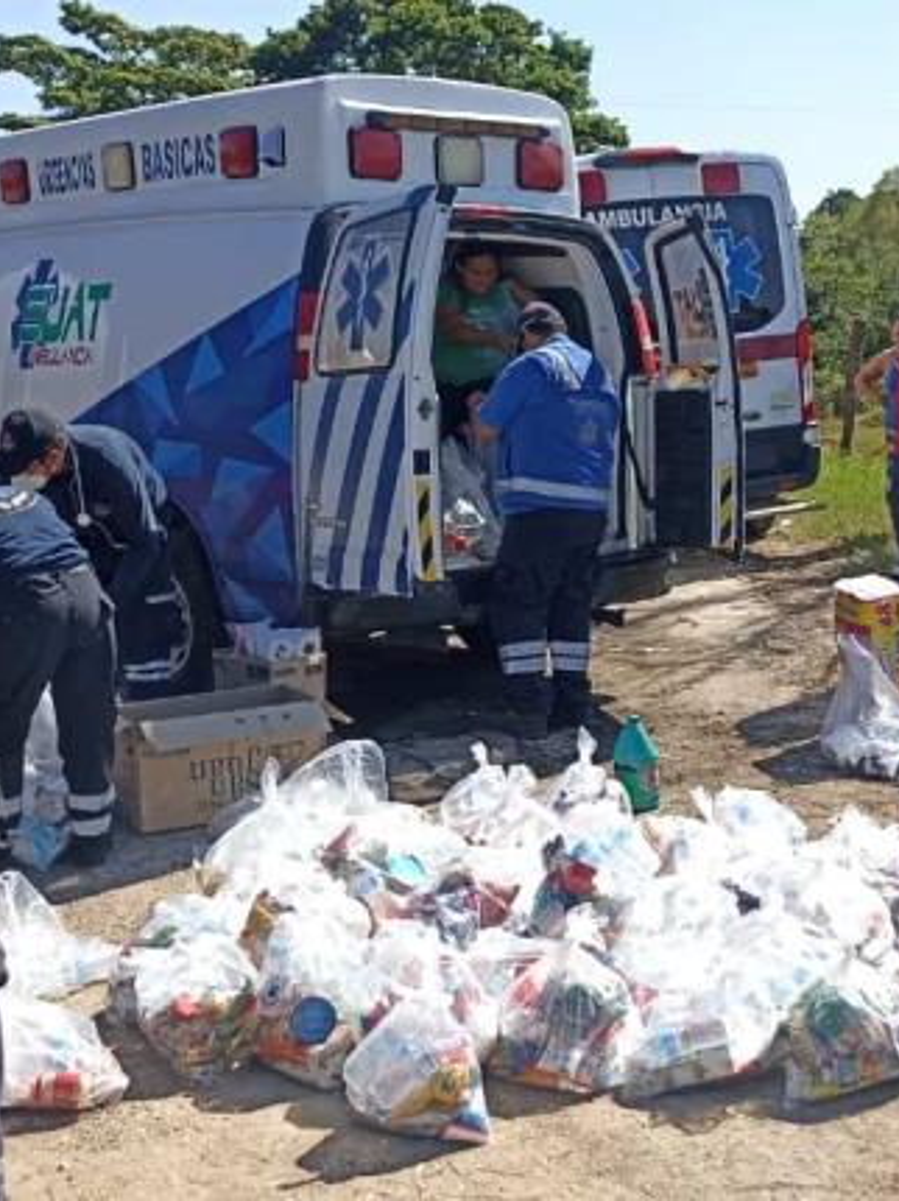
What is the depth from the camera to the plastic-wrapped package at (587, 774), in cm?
566.6
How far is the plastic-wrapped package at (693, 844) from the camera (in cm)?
516.4
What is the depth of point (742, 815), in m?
5.406
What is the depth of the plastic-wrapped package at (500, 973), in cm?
455.9
